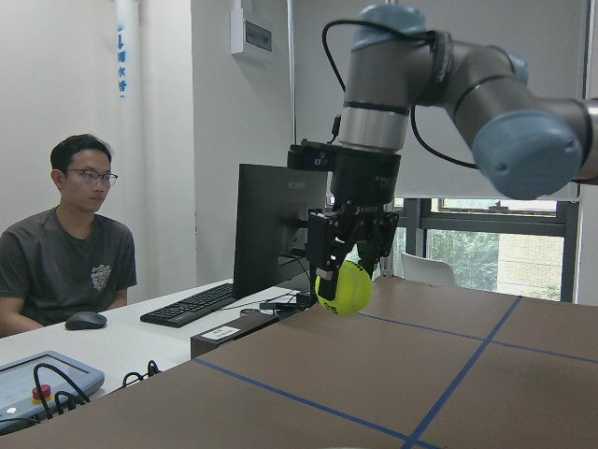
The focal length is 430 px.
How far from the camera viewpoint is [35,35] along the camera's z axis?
79.55 inches

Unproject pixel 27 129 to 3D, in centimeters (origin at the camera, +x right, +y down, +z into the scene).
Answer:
(-127.3, -45.4, 202.7)

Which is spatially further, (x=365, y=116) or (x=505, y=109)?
(x=365, y=116)

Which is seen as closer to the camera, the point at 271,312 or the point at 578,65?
the point at 271,312

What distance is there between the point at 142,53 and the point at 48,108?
22.13 inches

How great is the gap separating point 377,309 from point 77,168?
1062 millimetres

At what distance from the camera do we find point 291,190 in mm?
1187

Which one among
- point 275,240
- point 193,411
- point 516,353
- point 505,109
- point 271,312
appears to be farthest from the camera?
point 271,312

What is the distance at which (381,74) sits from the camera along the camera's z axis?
0.459 m

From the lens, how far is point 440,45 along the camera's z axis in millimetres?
457

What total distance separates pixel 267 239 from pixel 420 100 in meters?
0.674

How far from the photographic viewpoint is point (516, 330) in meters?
0.896

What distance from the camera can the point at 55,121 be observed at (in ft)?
6.950

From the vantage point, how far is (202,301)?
4.521 ft

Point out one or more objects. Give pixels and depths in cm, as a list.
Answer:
- monitor (277, 219): 113.3 cm
- operator (76, 253): 149.3 cm

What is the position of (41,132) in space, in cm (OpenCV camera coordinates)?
(-123.3, -45.0, 207.3)

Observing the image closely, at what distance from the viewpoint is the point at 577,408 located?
59.3 centimetres

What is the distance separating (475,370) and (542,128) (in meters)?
0.468
